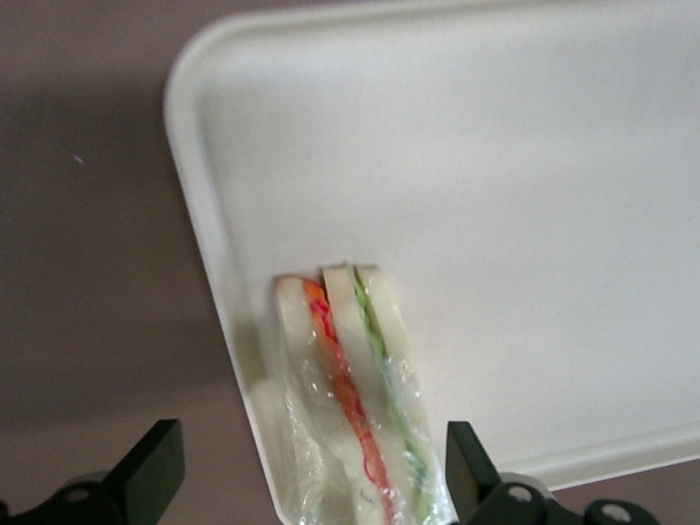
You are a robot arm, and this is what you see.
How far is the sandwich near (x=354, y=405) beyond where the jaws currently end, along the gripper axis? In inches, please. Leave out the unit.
0.4
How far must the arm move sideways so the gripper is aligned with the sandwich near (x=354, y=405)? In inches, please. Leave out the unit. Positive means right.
0.5
